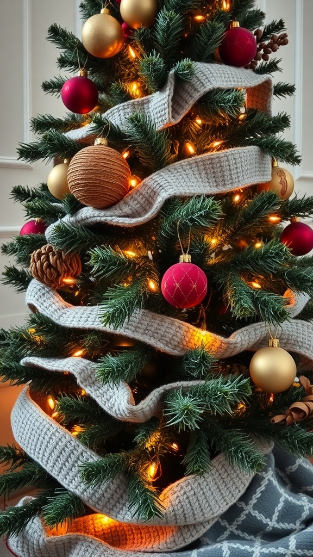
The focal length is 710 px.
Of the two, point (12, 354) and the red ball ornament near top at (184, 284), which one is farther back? point (12, 354)
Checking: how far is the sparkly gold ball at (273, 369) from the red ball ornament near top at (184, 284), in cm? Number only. 19.2
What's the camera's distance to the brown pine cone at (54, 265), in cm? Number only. 113.4
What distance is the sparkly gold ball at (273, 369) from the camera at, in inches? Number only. 41.9
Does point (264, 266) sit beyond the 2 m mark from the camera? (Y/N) N
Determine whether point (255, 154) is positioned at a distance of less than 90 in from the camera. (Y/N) Y
